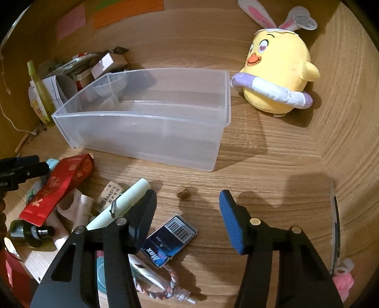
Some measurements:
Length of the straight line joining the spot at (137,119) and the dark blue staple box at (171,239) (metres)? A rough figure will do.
0.11 metres
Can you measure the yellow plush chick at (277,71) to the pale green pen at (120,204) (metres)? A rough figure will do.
0.27 metres
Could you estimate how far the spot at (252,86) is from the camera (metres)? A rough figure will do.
0.18 metres
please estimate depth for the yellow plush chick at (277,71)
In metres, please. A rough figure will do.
0.16 metres
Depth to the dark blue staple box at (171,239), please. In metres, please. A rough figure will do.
0.11 metres
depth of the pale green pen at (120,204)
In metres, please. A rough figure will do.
0.12 metres
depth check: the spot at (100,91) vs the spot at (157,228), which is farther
the spot at (100,91)
